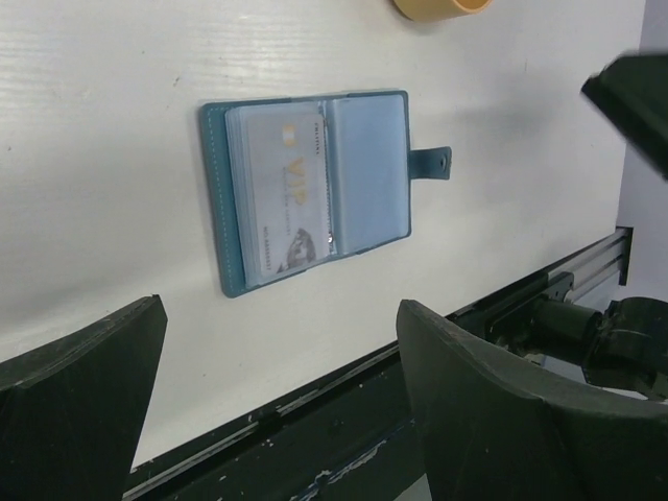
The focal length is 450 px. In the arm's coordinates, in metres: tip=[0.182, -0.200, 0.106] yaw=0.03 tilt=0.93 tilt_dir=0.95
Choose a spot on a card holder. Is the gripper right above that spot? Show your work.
Card holder: pixel (313, 164)
Going straight down, the gripper lands at: (162, 257)
Error right in the picture ≈ 0.088 m
Error up in the picture ≈ 0.045 m
Picture right, in the arm's axes = (cos(yaw), sin(yaw)) = (cos(0.03), sin(0.03)) = (1.000, 0.030)
Picture up, in the arm's axes = (-sin(yaw), cos(yaw)) = (-0.030, 1.000)
Move = error right × picture right + error up × picture up = 0.088 × (1.000, 0.030) + 0.045 × (-0.030, 1.000) = (0.087, 0.048) m
Target = tip + move = (0.182, -0.200) + (0.087, 0.048) = (0.269, -0.152) m
Distance to move = √(0.087² + 0.048²) = 0.099 m
Lined up (within 0.02 m)? 0.099 ≥ 0.02, so no
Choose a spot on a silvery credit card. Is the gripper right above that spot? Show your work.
Silvery credit card: pixel (285, 136)
Going straight down, the gripper lands at: (162, 257)
Error right in the picture ≈ 0.068 m
Error up in the picture ≈ 0.061 m
Picture right, in the arm's axes = (cos(yaw), sin(yaw)) = (cos(0.03), sin(0.03)) = (1.000, 0.030)
Picture up, in the arm's axes = (-sin(yaw), cos(yaw)) = (-0.030, 1.000)
Move = error right × picture right + error up × picture up = 0.068 × (1.000, 0.030) + 0.061 × (-0.030, 1.000) = (0.066, 0.063) m
Target = tip + move = (0.182, -0.200) + (0.066, 0.063) = (0.248, -0.137) m
Distance to move = √(0.066² + 0.063²) = 0.091 m
Lined up (within 0.02 m)? 0.091 ≥ 0.02, so no
